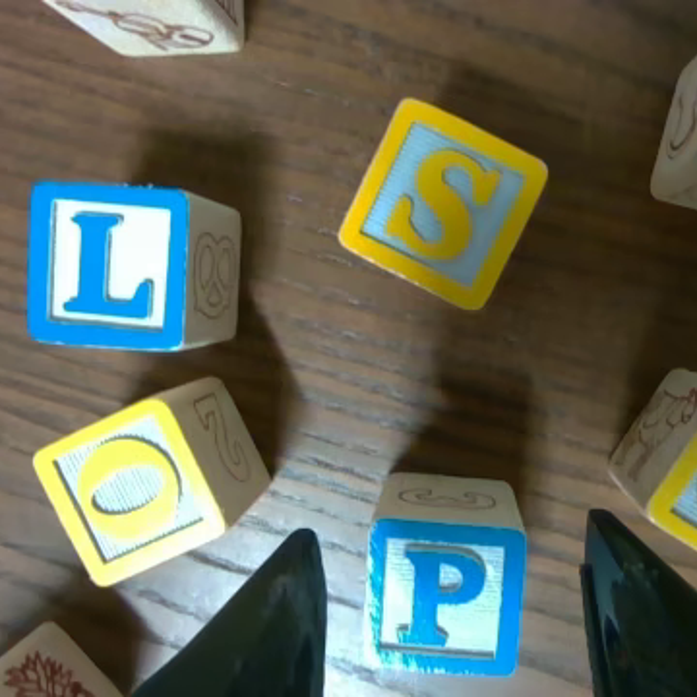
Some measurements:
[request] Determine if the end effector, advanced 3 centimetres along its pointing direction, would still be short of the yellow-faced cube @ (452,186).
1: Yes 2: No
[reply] 1
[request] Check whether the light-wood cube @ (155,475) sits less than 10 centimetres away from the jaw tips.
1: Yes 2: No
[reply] 1
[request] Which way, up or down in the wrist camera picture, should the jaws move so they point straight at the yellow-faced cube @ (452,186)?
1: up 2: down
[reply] 1
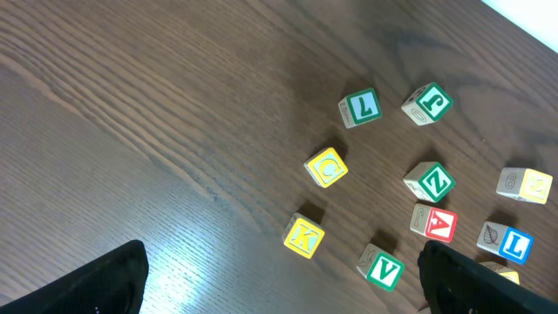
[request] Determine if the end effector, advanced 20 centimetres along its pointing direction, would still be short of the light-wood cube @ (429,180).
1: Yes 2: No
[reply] 2
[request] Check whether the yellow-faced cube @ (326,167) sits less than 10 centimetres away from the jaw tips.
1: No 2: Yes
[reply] 1
